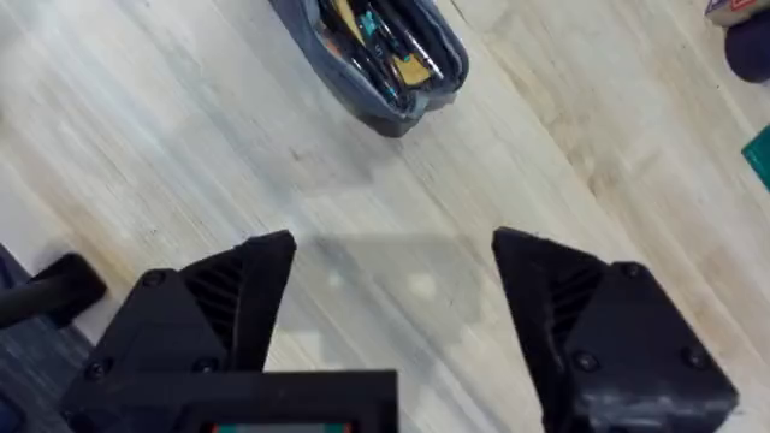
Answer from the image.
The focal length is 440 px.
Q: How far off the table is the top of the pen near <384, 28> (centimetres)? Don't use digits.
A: four centimetres
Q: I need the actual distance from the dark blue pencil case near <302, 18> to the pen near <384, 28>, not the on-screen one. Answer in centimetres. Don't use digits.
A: seven centimetres
